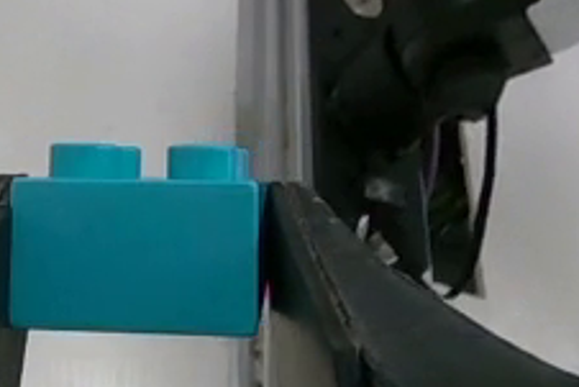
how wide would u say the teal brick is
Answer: About 1.2 in
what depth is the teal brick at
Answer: About 5.0 in
